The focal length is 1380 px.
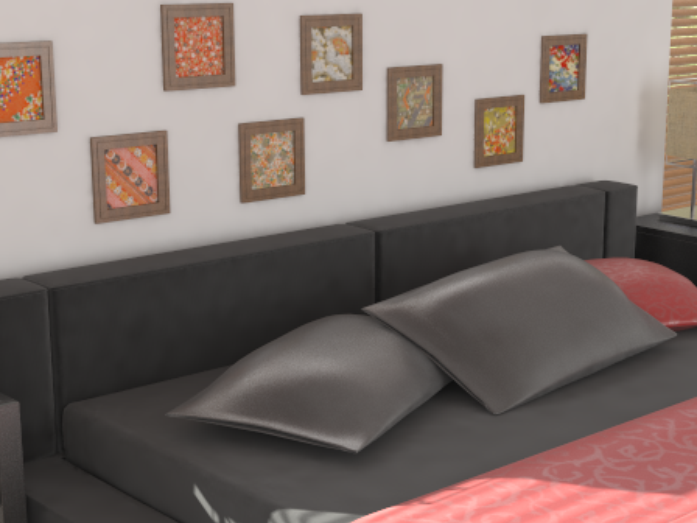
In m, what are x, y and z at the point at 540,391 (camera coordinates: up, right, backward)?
(-0.29, 0.43, -3.03)

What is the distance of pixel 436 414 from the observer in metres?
2.94

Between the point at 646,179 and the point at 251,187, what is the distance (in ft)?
5.33

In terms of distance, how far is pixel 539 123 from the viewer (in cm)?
417

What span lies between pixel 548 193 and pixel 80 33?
60.1 inches

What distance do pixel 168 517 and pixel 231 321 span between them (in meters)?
0.69

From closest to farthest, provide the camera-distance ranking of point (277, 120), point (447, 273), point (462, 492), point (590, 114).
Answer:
point (462, 492) → point (277, 120) → point (447, 273) → point (590, 114)

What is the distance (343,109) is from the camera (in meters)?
3.67

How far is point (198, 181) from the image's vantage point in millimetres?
3414

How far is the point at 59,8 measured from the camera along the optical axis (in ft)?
10.2

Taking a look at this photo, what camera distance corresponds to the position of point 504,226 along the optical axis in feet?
12.7

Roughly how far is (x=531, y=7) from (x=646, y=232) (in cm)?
82

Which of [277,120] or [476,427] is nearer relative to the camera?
[476,427]

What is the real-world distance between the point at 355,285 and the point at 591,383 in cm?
71

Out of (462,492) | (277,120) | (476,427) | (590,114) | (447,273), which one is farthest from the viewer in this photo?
(590,114)

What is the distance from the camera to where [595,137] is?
14.3 feet

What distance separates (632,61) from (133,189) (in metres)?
1.86

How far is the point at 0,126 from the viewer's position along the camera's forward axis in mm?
3050

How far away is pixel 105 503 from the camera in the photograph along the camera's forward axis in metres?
2.81

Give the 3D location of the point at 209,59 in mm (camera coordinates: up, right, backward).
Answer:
(485, -334, -3371)

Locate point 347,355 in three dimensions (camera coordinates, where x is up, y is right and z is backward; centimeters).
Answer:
(-20, 0, -291)

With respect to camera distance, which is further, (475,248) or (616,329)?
(475,248)

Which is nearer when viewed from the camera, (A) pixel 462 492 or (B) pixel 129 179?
(A) pixel 462 492
